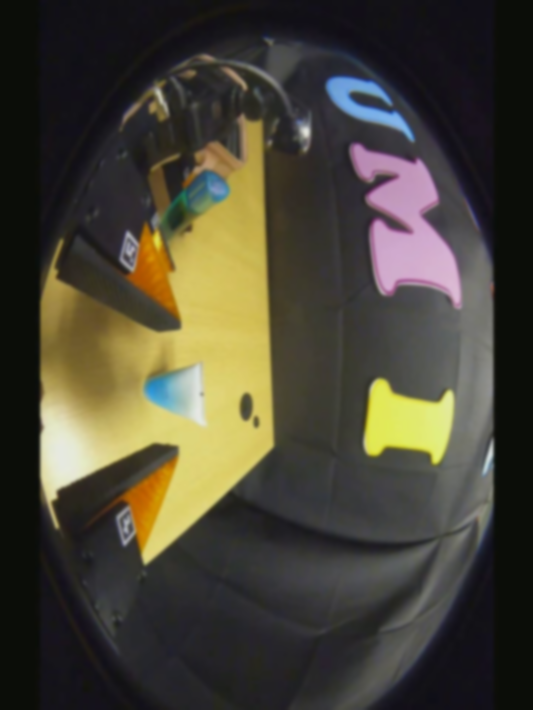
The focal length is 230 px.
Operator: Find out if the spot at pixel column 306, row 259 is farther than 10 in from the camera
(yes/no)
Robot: Yes
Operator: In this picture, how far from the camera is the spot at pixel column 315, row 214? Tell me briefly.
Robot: 17.1 in, roughly.
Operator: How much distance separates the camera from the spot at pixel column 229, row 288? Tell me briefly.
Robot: Close to 15.2 in.
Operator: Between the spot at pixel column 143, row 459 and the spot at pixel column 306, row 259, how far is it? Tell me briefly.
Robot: About 19.8 in apart.
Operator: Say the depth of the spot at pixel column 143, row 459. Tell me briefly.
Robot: Around 3.8 in.
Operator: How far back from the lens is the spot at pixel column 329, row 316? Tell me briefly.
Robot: 17.8 in, roughly.
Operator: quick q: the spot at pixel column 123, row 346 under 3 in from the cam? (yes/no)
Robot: No
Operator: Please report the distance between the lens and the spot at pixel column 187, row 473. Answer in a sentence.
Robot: I'd estimate 10.9 in.
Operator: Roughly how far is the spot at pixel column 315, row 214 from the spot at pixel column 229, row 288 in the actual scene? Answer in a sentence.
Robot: That's roughly 12.2 in.
